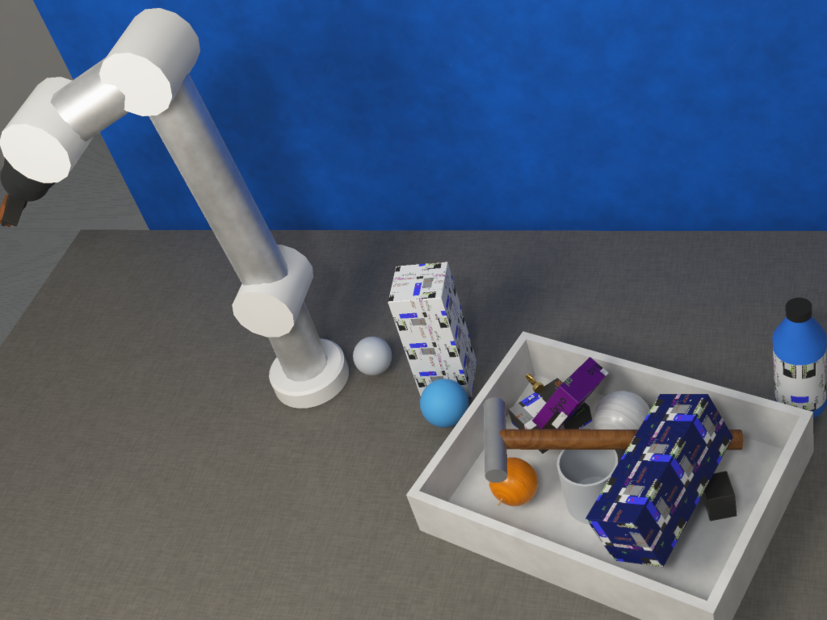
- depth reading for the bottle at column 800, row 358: 141 centimeters
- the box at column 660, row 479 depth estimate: 130 centimeters
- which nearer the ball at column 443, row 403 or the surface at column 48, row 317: the ball at column 443, row 403
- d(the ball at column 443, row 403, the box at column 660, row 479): 36 centimeters
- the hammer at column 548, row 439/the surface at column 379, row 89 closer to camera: the hammer at column 548, row 439
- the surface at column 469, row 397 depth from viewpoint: 165 centimeters
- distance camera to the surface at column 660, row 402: 141 centimeters
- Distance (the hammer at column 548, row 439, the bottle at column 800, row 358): 32 centimeters
